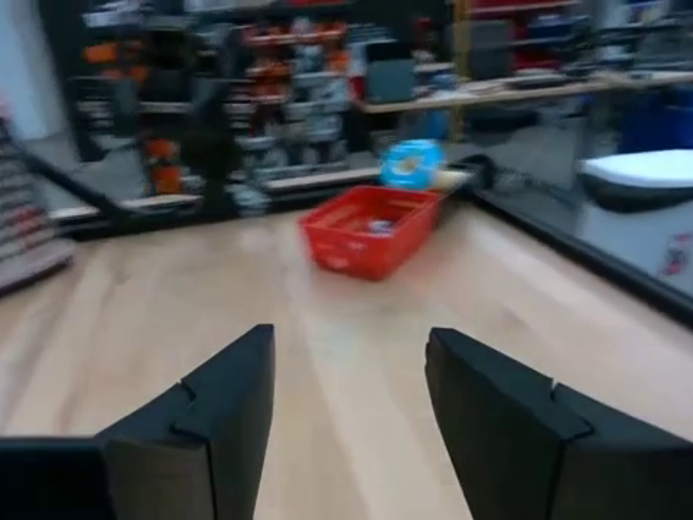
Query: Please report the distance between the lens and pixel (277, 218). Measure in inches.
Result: About 27.2 inches.
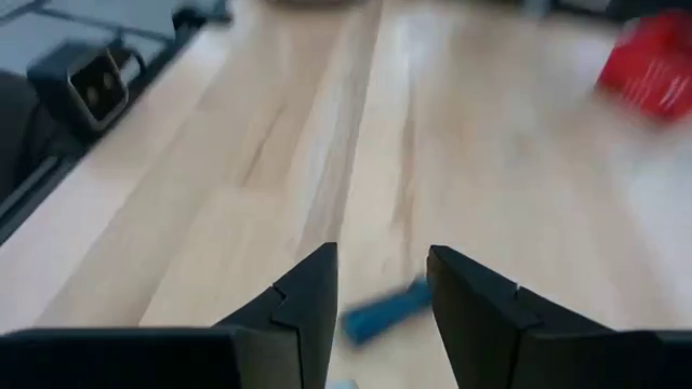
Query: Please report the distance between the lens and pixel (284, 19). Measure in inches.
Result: About 17.3 inches.
